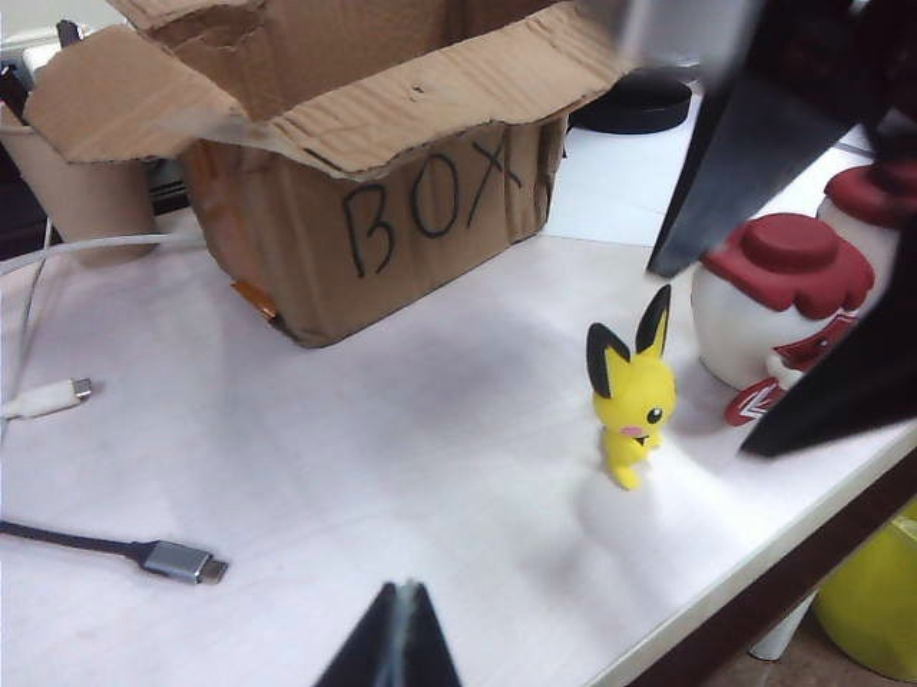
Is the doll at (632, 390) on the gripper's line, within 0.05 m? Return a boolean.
False
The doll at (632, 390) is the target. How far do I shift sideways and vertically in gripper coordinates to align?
6.6 cm to the right, 4.7 cm down.
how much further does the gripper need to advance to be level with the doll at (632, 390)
13.1 cm.
